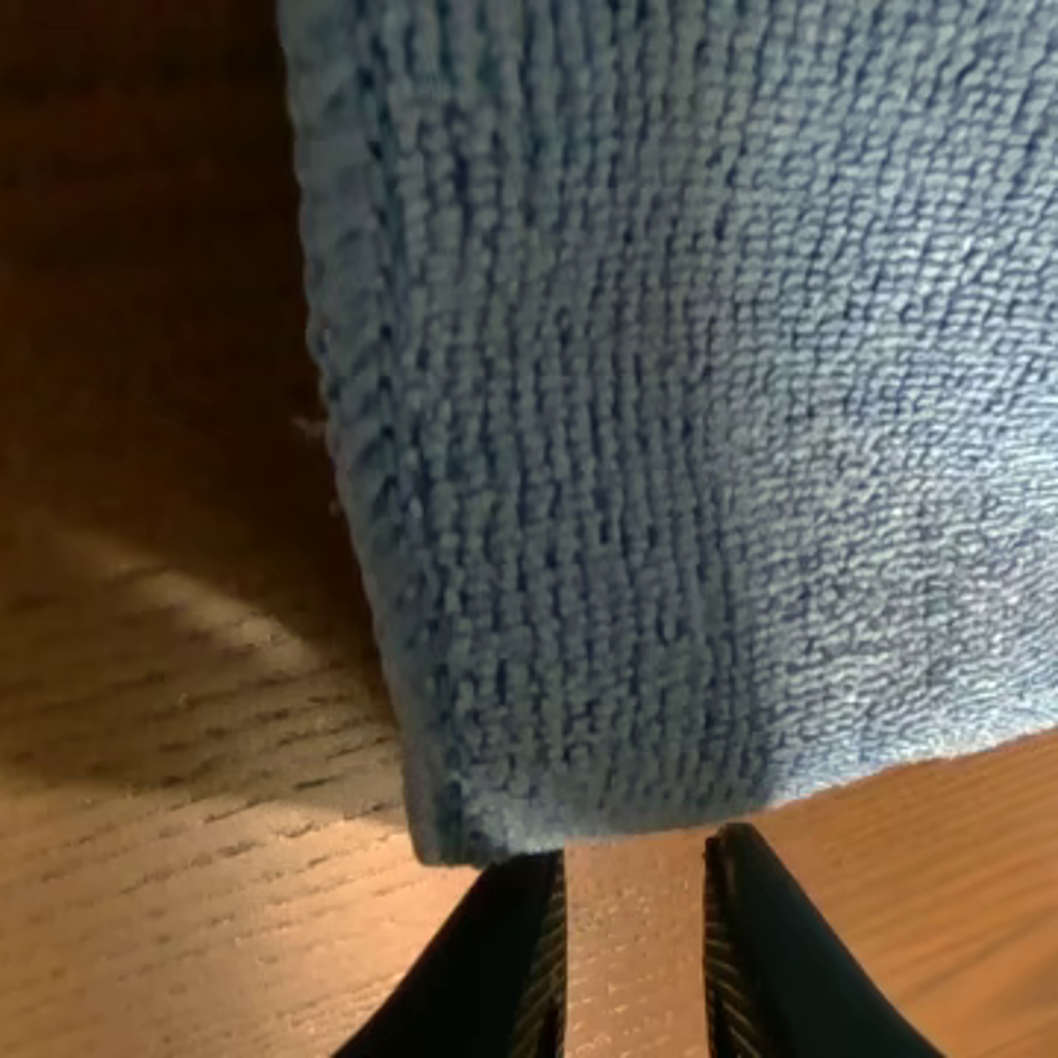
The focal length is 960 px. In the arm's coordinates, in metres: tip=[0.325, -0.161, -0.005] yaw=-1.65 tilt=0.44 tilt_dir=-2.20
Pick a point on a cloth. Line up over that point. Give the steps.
Cloth: pixel (936, 351)
Going straight down, the gripper lands at: (584, 809)
Gap right in the image ≈ 0.027 m
Gap up in the image ≈ 0.052 m
Image right, in the arm's axes = (cos(yaw), sin(yaw)) = (cos(-1.65), sin(-1.65)) = (-0.079, -0.997)
Image up, in the arm's axes = (-sin(yaw), cos(yaw)) = (0.997, -0.079)
Move = gap right × image right + gap up × image up = 0.027 × (-0.079, -0.997) + 0.052 × (0.997, -0.079) = (0.050, -0.031) m
Goal = tip + move = (0.325, -0.161) + (0.050, -0.031) = (0.375, -0.192) m
Distance to move = √(0.050² + (-0.031)²) = 0.059 m
Lined up already (within 0.02 m)? 0.059 ≥ 0.02, so no
